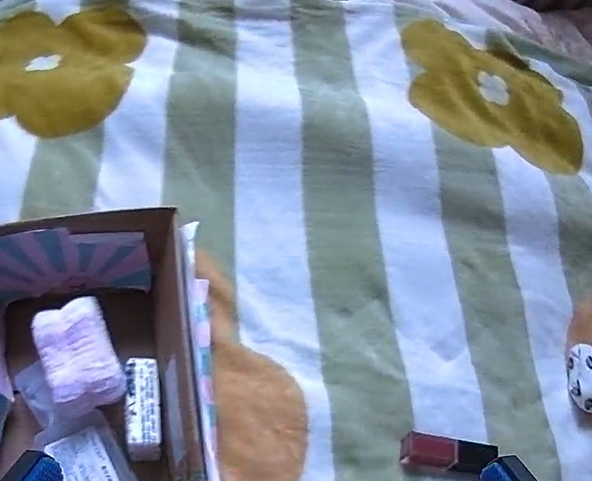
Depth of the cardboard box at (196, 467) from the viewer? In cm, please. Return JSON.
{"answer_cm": 24.2}
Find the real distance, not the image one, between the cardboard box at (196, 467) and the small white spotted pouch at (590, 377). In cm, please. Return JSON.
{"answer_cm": 37.3}
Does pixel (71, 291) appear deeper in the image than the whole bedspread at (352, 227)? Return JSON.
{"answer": false}
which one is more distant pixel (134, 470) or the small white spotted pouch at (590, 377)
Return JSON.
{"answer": "small white spotted pouch at (590, 377)"}
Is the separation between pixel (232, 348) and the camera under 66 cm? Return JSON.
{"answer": true}
